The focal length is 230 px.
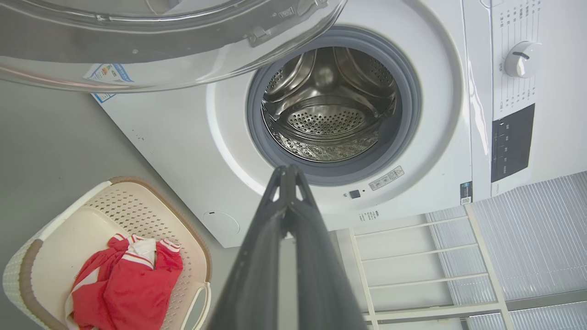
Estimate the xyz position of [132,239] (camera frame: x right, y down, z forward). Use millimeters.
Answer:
(-330, 167, 454)

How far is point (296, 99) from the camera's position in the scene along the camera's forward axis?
860 mm

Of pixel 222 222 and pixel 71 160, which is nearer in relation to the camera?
pixel 71 160

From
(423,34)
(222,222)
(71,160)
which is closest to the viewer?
(423,34)

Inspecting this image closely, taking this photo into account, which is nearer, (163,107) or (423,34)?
(423,34)

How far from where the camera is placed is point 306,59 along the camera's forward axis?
741 millimetres

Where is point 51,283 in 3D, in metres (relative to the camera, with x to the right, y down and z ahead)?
(-0.405, 0.210, 0.351)

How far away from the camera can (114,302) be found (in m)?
0.362

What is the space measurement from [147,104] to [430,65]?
55.9 cm

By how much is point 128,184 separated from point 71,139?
0.635ft

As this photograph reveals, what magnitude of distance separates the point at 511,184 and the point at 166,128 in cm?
77.7

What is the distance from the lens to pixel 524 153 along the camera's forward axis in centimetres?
44.6

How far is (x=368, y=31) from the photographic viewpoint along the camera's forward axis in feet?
1.222

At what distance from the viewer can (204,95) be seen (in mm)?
448

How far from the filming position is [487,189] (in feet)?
1.595

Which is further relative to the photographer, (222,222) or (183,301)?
(222,222)

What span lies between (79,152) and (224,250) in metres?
0.499

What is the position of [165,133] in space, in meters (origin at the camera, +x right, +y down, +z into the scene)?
(-0.291, -0.057, 0.512)

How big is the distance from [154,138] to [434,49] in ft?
1.957

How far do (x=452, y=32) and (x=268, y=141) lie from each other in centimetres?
38.5

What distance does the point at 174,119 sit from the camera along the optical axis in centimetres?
48.9

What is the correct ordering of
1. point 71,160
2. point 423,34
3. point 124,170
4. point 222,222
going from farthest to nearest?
point 222,222
point 124,170
point 71,160
point 423,34

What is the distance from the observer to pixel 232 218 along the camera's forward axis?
64.0 cm
